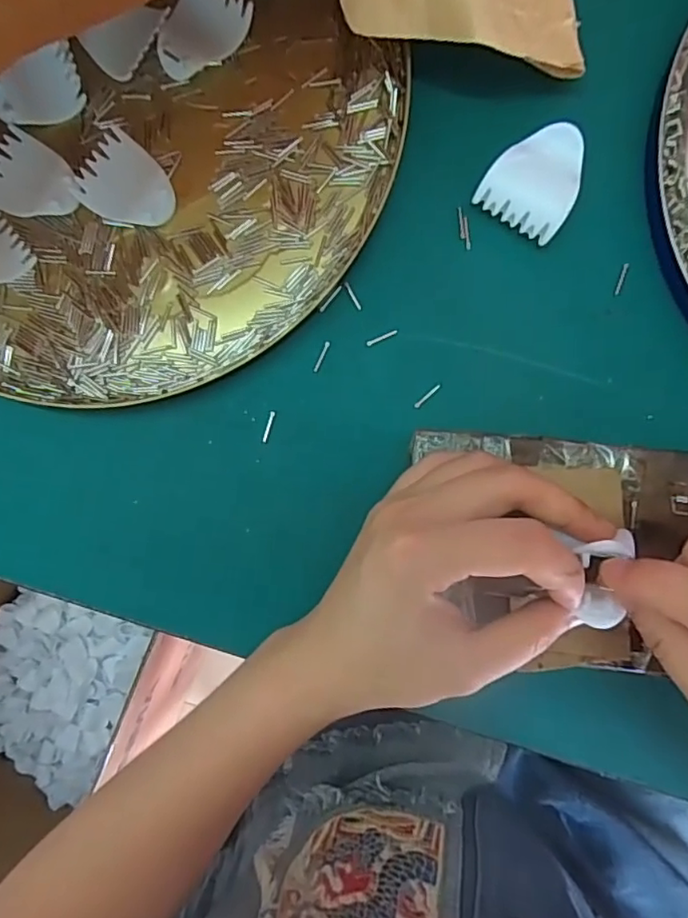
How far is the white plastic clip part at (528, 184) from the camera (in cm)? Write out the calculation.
Edge pixels: (573, 124), (509, 226)
Actual span ≈ 5.5 cm
Span in the image = sqrt((573 - 509)^2 + (226 - 124)^2) = 120 px
Focal length ≈ 580 px
Depth = focal length * actual span / span in the image = 580 * 5.5 / 120 = 26.6 cm
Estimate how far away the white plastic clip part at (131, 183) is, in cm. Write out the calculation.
Edge pixels: (88, 159), (172, 217)
Actual span ≈ 5.1 cm
Span in the image = sqrt((172 - 88)^2 + (217 - 159)^2) = 102 px
Depth = focal length * actual span / span in the image = 580 * 5.1 / 102 = 29.0 cm
